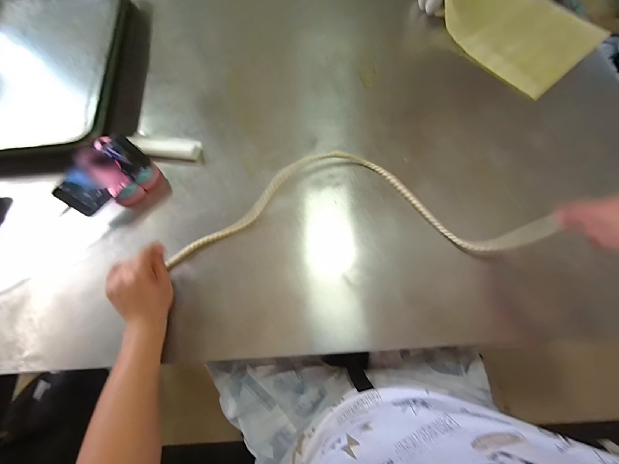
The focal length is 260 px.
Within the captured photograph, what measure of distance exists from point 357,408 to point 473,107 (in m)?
0.778

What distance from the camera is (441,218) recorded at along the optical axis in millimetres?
574

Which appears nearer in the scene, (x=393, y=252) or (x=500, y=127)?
(x=393, y=252)

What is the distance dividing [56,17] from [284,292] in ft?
3.060

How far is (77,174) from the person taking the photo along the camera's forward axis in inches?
18.59

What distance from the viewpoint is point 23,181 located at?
1.884ft

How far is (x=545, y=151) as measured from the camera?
0.687 meters

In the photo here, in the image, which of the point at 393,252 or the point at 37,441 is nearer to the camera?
the point at 393,252

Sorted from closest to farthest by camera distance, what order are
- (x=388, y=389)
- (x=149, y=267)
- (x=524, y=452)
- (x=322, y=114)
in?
1. (x=524, y=452)
2. (x=149, y=267)
3. (x=388, y=389)
4. (x=322, y=114)

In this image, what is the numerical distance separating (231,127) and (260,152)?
0.103m

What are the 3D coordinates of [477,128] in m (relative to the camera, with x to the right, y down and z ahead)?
(0.457, -0.282, 0.722)

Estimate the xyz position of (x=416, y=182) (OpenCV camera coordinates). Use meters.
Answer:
(0.236, -0.110, 0.584)

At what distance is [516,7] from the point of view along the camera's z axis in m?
0.748

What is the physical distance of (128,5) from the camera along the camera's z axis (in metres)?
0.695

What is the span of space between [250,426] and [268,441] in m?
0.043

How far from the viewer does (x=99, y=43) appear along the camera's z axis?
689mm

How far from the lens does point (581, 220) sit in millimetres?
398

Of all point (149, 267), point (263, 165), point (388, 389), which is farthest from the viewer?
point (263, 165)

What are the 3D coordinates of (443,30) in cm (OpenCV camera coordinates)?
(35.8, -54.0, 71.0)

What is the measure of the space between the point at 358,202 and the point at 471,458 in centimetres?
40.9

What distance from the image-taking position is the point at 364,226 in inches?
21.05

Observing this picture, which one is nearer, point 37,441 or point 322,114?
point 322,114

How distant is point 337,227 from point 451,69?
576 mm
